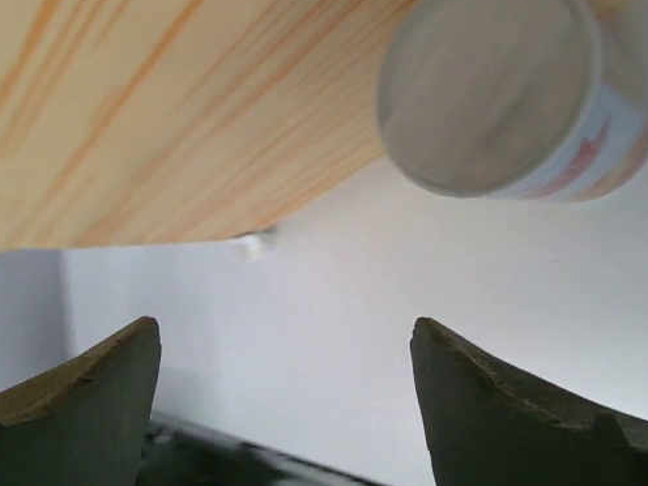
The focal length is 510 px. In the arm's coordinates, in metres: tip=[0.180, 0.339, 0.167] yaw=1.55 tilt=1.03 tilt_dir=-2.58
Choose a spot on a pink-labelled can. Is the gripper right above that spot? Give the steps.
Pink-labelled can: at (510, 99)
Going straight down, the gripper lands at: (489, 283)
Offset right in the picture ≈ 0.047 m
Offset up in the picture ≈ 0.067 m
Picture right, in the arm's axes = (cos(yaw), sin(yaw)) = (cos(1.55), sin(1.55)) = (0.021, 1.000)
Picture up, in the arm's axes = (-sin(yaw), cos(yaw)) = (-1.000, 0.021)
Move = offset right · picture right + offset up · picture up = 0.047 · (0.021, 1.000) + 0.067 · (-1.000, 0.021) = (-0.066, 0.048) m
New position = tip + move = (0.180, 0.339) + (-0.066, 0.048) = (0.114, 0.387) m
Distance to move = √((-0.066)² + 0.048²) = 0.082 m
Lined up (within 0.02 m)? 0.082 ≥ 0.02, so no
